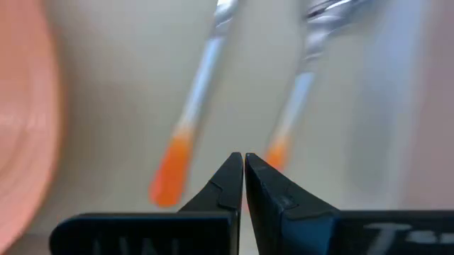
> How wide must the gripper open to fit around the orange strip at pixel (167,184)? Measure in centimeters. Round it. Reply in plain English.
The span of the orange strip at pixel (167,184) from edge to edge is 2 cm.
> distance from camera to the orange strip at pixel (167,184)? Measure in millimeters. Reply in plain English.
The range from the camera to the orange strip at pixel (167,184) is 162 mm.
